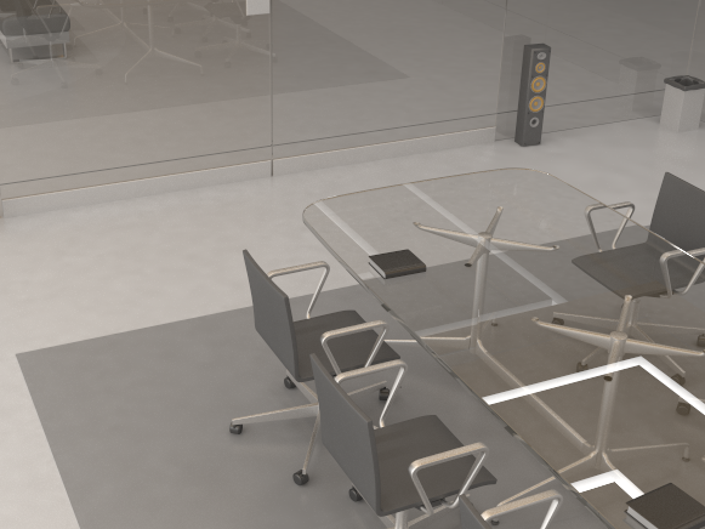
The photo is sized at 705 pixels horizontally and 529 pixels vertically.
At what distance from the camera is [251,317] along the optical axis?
211 inches

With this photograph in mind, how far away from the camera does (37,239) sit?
609cm

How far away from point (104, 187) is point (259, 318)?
2.57 m

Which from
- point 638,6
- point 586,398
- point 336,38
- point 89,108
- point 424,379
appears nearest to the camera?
point 586,398

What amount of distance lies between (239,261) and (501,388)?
2644mm

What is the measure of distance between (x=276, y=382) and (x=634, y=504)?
2.16 m

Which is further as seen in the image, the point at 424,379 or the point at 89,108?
the point at 89,108

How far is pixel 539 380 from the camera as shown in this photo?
3.61m

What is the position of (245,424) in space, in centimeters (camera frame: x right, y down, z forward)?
(-45, 68, 456)

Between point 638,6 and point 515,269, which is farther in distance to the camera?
point 638,6

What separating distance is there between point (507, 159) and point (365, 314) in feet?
7.94

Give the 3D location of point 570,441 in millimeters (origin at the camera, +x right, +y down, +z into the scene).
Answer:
(668, 540, 3310)

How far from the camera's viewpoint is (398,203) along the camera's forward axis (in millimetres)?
4886

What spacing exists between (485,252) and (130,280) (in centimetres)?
212

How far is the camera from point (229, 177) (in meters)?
6.88

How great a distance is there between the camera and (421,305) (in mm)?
4044

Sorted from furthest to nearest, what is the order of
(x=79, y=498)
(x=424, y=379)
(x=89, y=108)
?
1. (x=89, y=108)
2. (x=424, y=379)
3. (x=79, y=498)

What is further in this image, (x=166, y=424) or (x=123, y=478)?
(x=166, y=424)

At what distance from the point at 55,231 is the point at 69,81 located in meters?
0.86

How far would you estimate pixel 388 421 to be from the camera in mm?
4605

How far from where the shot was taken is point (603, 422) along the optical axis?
3.40 m

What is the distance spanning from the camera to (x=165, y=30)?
629 cm

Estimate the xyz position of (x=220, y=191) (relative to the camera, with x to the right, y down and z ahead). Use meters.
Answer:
(-0.84, -0.46, 6.78)
